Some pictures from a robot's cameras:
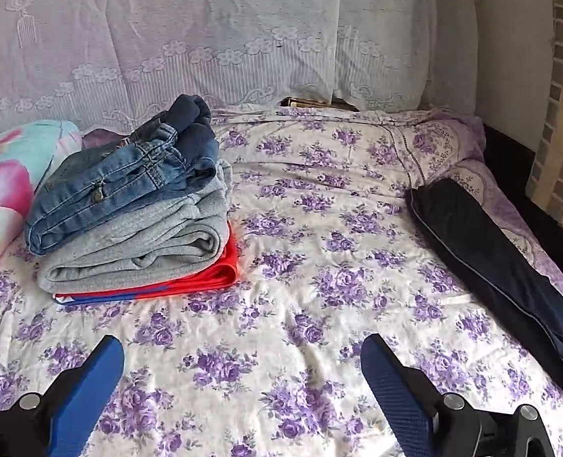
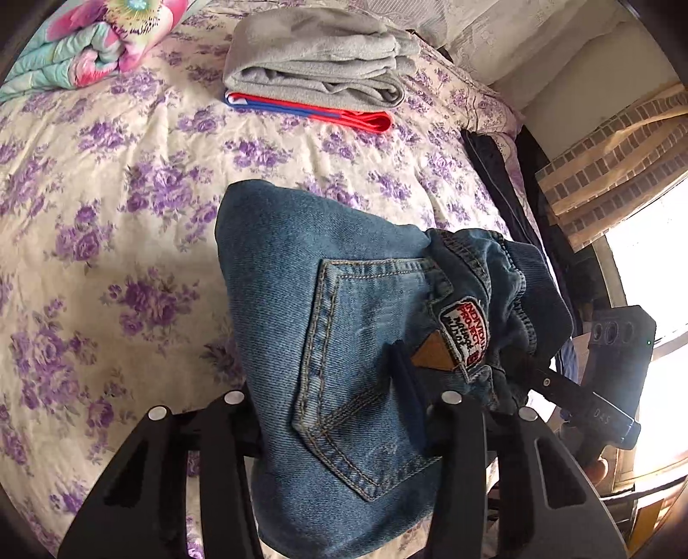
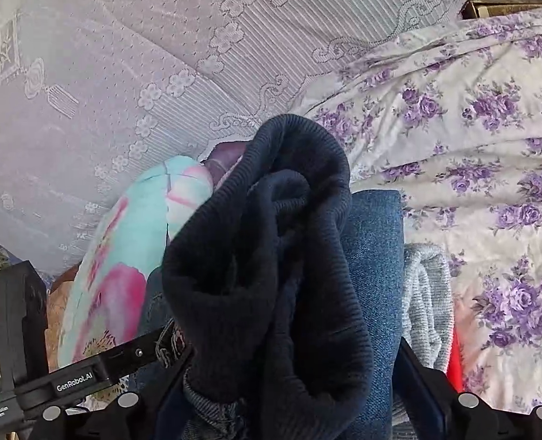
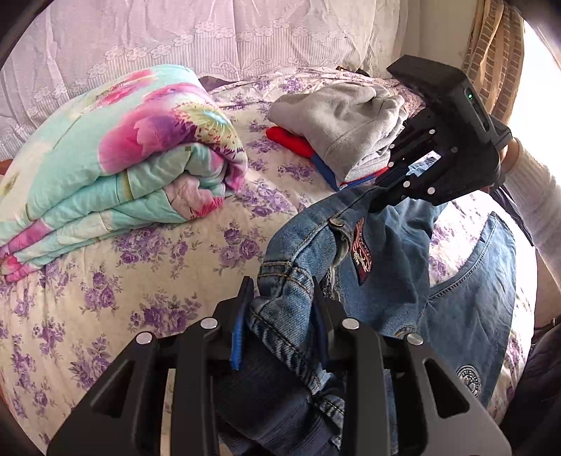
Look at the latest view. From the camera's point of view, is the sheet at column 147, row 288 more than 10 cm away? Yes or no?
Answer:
Yes
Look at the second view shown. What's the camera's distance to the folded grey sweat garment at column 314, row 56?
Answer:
Somewhere near 20.2 cm.
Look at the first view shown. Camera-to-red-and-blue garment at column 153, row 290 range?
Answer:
Roughly 32.2 cm.
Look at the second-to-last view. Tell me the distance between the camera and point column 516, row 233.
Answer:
I'd estimate 16.7 cm.
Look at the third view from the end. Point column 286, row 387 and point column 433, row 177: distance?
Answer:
Approximately 40.8 cm.
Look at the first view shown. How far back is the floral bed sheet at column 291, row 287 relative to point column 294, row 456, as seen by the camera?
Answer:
About 16.2 cm.
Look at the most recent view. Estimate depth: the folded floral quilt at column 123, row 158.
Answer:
About 16.1 cm from the camera.
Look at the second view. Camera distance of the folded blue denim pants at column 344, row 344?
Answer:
I'd estimate 9.2 cm.
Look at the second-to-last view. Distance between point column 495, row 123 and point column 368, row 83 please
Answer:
13.3 cm or so.
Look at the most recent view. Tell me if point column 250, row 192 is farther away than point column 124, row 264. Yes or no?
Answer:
Yes
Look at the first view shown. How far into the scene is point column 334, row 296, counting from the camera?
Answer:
35.5 cm or so.
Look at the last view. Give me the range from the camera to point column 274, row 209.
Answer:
It's 25.2 cm away.
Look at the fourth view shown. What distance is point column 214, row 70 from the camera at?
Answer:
I'd estimate 45.4 cm.
